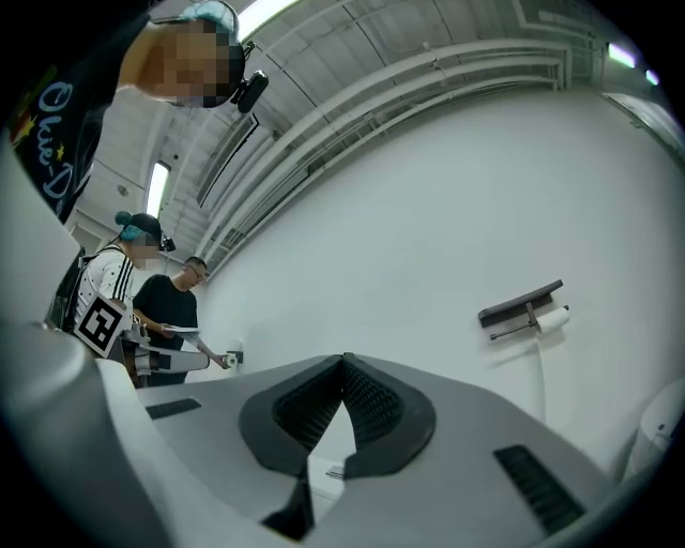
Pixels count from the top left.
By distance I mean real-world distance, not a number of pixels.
Q: Determine the distance from pixel column 389, row 345 to pixel column 289, row 209. A rough figure will do.
A: 155 centimetres
Q: the depth at pixel column 389, row 345? A rough figure will do.
A: 58 centimetres
Q: Range to pixel column 274, row 330? A rough figure will do.
A: 99 centimetres
Q: Which is the more faraway one, pixel column 208, row 185 or pixel column 238, row 360?
A: pixel column 208, row 185
